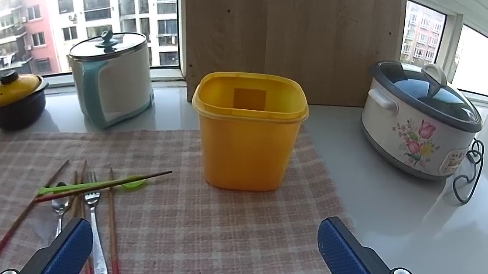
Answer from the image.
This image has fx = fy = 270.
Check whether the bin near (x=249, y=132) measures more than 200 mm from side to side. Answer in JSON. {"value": false}
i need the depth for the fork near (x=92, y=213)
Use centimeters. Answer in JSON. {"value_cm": 34.2}
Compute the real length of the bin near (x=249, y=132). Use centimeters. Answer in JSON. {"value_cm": 17.2}
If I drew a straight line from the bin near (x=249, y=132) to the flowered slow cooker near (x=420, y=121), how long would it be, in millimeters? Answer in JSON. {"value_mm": 301}
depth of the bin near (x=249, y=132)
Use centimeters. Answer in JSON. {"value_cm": 31.3}
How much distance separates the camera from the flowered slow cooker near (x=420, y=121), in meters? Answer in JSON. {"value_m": 0.336}
